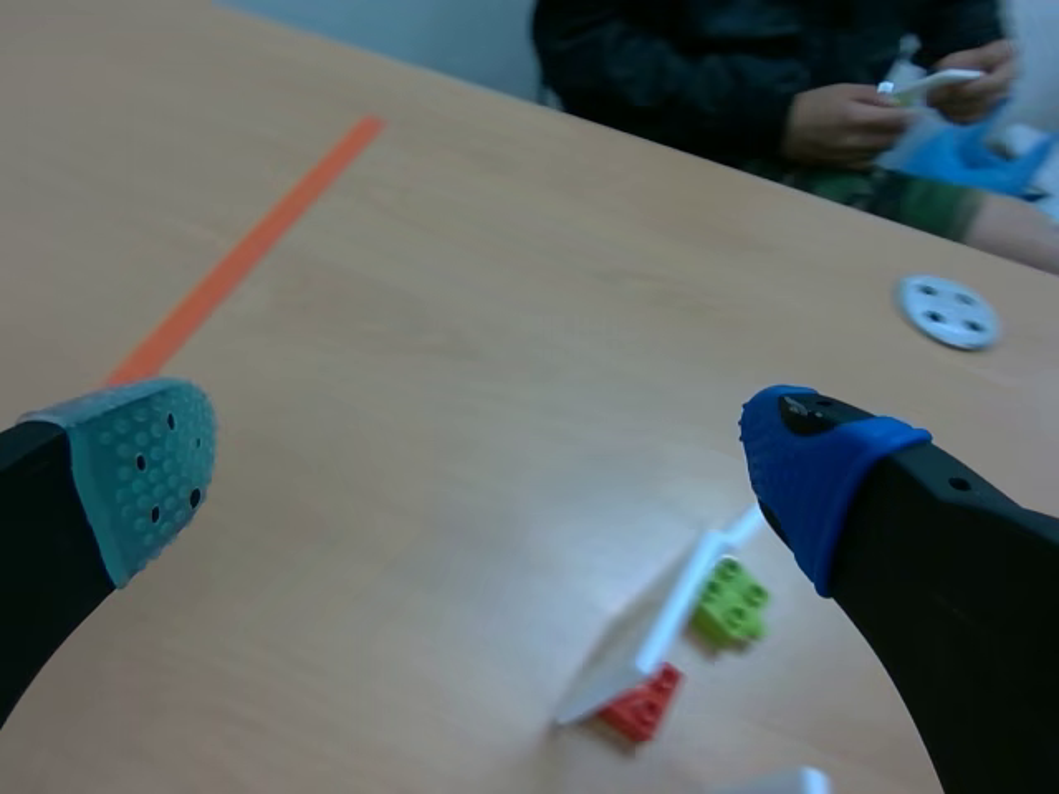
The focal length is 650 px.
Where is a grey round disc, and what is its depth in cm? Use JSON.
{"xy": [950, 313], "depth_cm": 48.2}
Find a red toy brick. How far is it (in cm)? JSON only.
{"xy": [641, 703], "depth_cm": 27.2}
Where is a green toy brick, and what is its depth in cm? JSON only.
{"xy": [728, 599], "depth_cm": 30.8}
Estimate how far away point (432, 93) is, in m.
0.56
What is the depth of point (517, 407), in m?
0.38
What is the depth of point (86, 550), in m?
0.09
